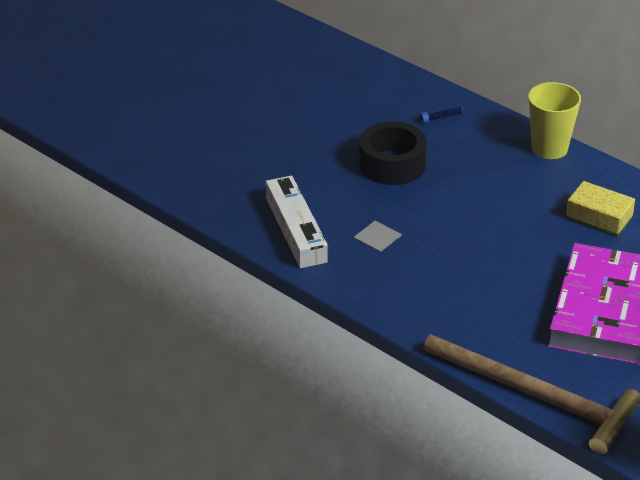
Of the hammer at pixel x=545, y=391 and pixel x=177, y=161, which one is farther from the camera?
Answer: pixel x=177, y=161
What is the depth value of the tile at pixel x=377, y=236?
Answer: 258 centimetres
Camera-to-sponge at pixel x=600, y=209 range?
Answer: 257 centimetres
